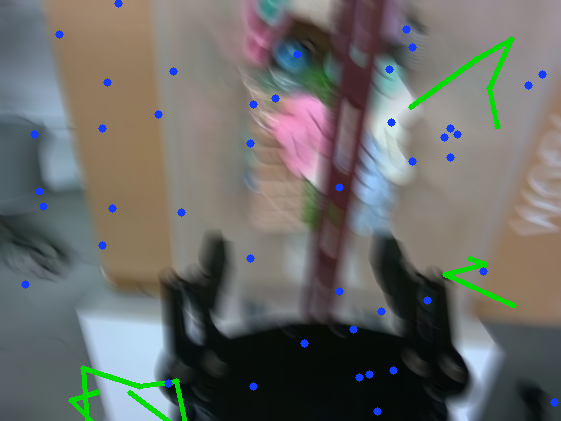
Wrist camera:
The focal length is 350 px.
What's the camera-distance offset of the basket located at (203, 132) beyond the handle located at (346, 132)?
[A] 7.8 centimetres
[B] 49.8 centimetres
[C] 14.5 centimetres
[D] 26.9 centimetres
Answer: C
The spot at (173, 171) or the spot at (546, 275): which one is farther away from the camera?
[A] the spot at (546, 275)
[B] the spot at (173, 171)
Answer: A
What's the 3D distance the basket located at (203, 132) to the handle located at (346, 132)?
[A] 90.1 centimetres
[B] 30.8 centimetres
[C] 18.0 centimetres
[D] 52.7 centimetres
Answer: C
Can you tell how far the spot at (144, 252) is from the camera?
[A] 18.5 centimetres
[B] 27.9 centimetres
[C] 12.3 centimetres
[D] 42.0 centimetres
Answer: D
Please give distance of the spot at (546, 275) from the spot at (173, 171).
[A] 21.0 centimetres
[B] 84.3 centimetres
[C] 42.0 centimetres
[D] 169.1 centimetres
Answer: C
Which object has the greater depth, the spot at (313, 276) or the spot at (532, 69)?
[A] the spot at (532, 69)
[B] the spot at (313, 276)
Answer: A
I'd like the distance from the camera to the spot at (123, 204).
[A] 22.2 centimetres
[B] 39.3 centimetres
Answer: B
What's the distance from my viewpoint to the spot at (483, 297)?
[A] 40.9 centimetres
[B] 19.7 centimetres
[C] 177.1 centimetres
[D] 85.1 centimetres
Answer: A
